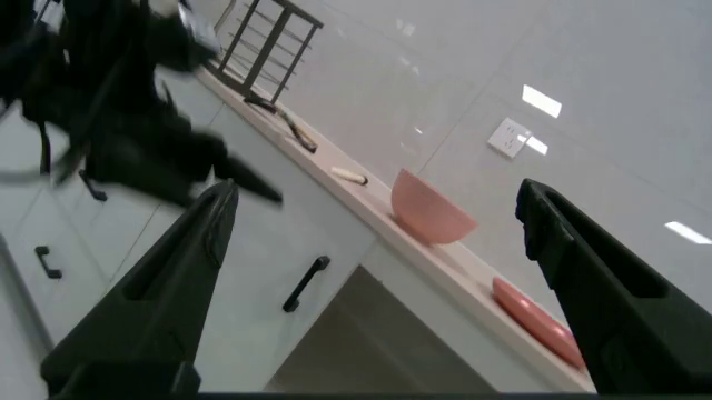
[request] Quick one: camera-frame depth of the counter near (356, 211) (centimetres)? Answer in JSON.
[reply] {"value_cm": 51.0}
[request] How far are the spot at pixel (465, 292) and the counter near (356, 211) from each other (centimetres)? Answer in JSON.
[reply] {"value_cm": 18.0}
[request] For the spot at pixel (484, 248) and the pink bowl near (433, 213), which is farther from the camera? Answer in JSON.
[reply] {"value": "spot at pixel (484, 248)"}
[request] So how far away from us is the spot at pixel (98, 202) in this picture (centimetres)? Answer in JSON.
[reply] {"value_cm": 82.5}
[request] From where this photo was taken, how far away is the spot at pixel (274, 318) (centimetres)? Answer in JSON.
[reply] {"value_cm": 56.3}
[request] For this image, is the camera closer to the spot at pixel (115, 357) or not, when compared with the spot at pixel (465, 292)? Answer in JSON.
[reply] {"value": true}
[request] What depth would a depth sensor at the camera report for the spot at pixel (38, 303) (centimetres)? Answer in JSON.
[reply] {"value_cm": 89.7}
